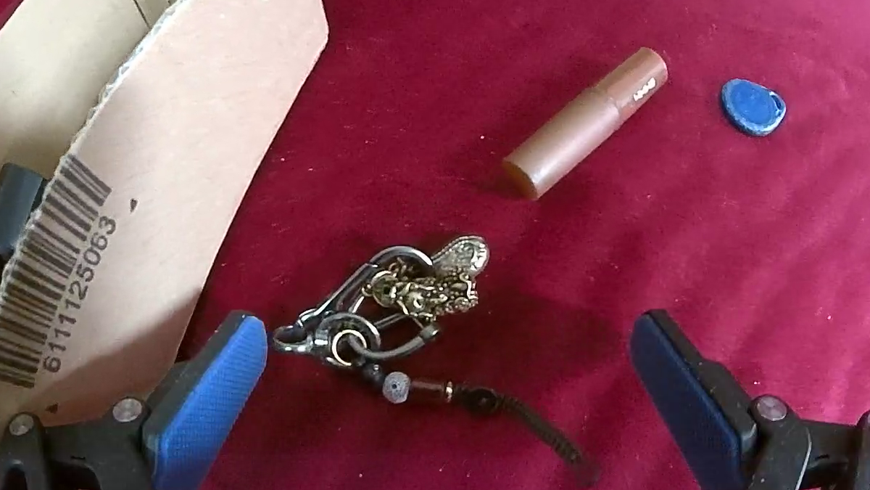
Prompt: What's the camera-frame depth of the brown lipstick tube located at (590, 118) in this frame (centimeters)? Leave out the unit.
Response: 13.7

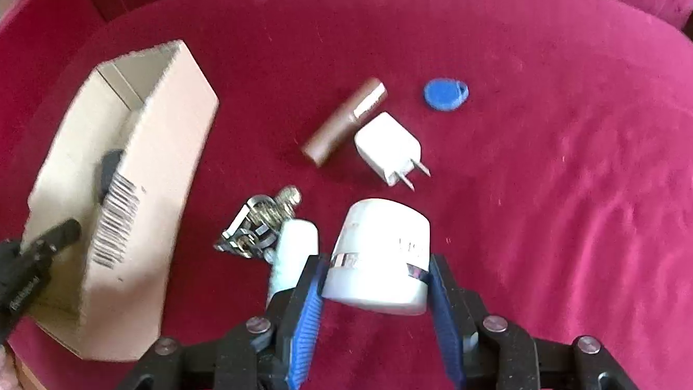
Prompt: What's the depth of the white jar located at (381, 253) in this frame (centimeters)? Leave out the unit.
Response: 10.3

